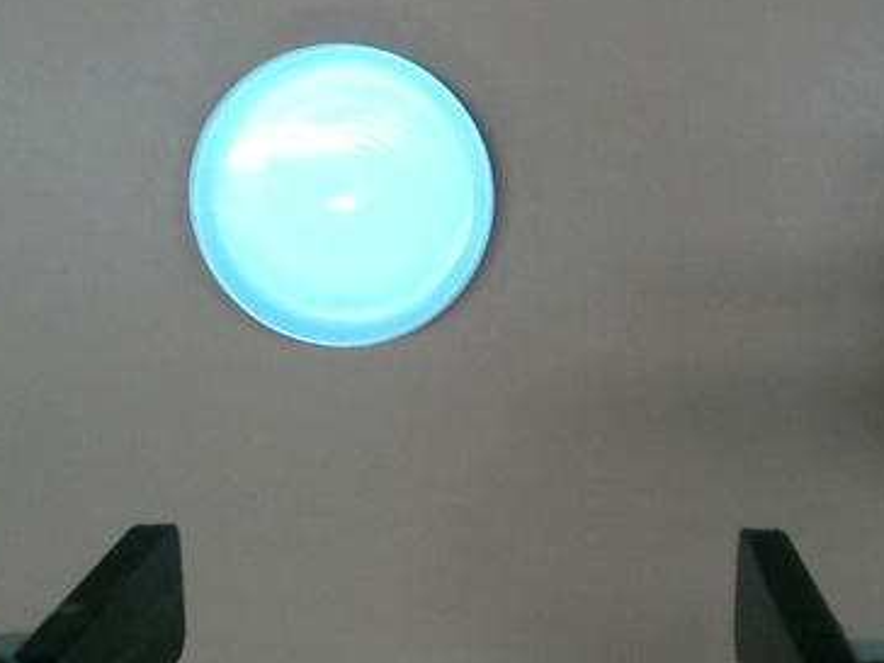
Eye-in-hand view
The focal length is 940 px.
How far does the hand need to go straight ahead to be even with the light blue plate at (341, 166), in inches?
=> Around 17.0 in forward.
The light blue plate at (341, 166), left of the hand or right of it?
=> Left, no doubt.
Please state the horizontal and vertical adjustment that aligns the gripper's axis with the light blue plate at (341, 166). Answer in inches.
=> The gripper should go 4.0 in left and 2.5 in up.
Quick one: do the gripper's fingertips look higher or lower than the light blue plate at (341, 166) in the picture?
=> The gripper's fingertips are lower in the picture.
